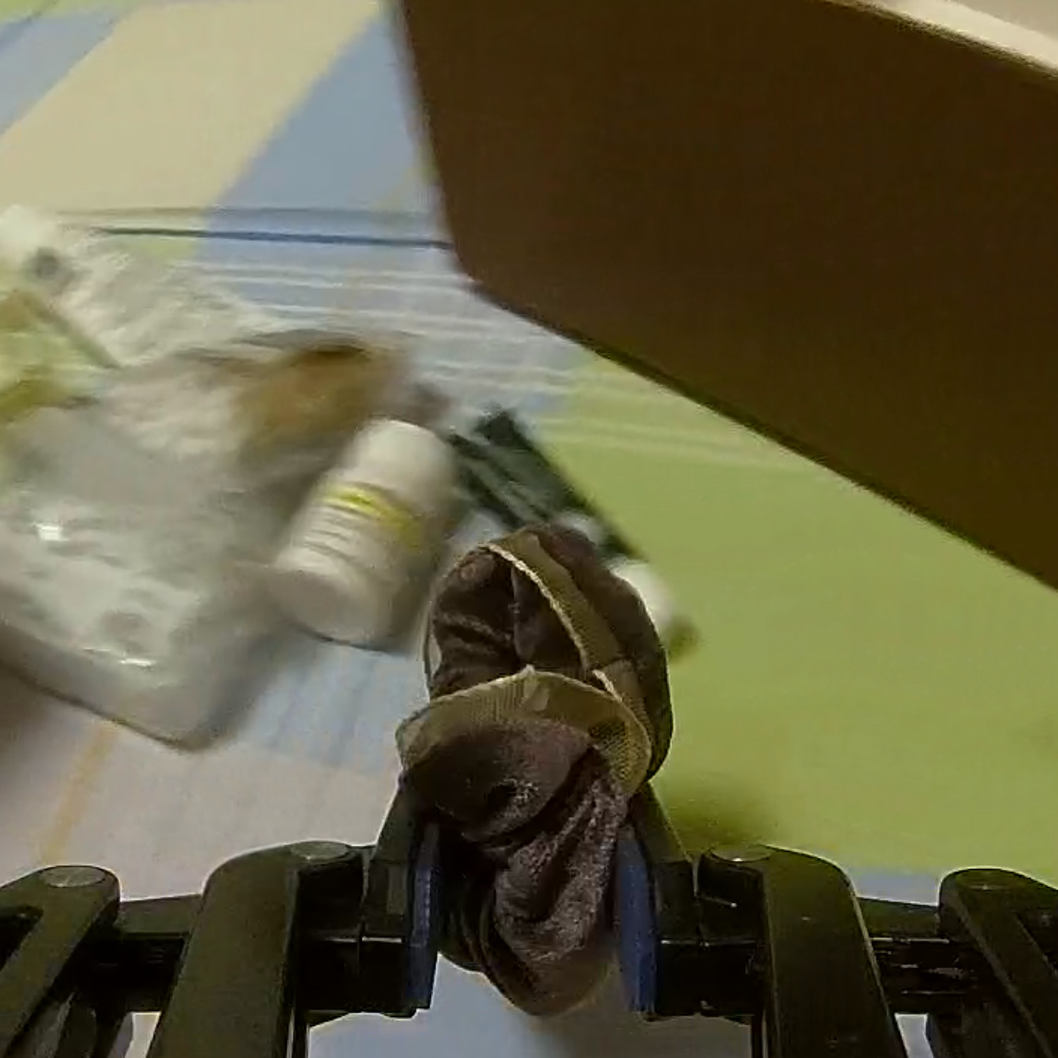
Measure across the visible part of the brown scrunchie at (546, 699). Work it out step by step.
Physical size ≈ 5.3 cm
Edge pixels: (473, 969), (587, 536)
Apparent size = √((587 - 473)² + (969 - 536)²) = 448 px
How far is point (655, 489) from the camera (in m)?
0.259
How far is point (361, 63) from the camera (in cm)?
40.7
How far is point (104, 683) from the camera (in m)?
0.225
